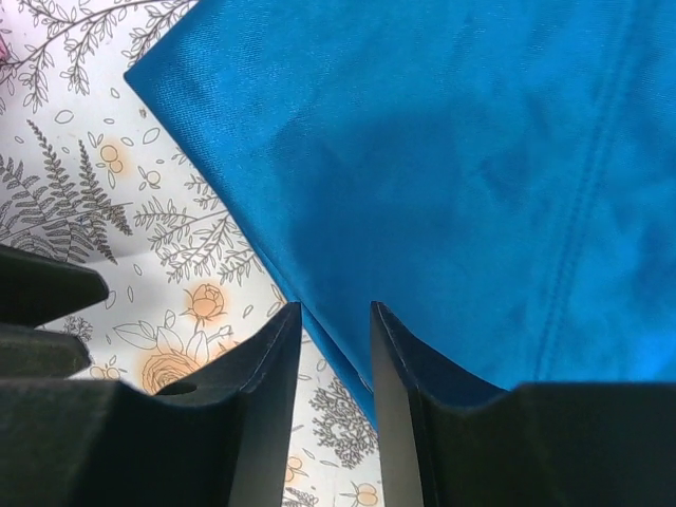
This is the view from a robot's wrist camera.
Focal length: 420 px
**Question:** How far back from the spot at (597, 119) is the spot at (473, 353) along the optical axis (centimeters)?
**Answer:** Approximately 3.3 centimetres.

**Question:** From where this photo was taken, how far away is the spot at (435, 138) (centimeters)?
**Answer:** Approximately 16.2 centimetres.

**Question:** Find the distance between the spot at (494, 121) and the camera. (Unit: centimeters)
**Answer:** Approximately 15.7 centimetres.

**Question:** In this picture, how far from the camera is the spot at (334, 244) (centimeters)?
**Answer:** Approximately 17.7 centimetres.

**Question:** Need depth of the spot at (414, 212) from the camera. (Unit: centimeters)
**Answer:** Approximately 17.1 centimetres.

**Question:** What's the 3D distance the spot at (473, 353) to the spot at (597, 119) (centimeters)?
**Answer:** Approximately 10.5 centimetres.

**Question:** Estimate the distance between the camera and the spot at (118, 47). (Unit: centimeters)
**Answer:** Approximately 17.8 centimetres.

